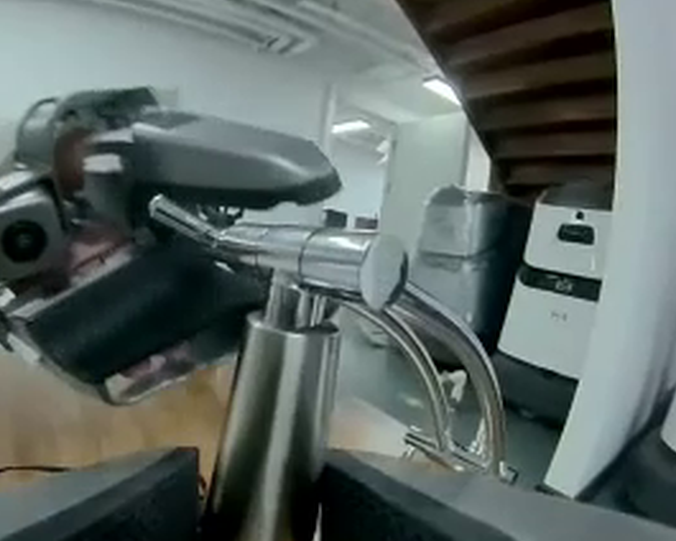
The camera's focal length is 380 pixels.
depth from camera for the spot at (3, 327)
About 4.6 in.
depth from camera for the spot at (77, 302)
About 4.5 in.
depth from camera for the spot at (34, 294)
About 4.5 in.
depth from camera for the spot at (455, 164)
About 131.0 in.
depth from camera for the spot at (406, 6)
About 79.3 in.
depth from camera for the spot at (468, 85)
About 95.7 in.
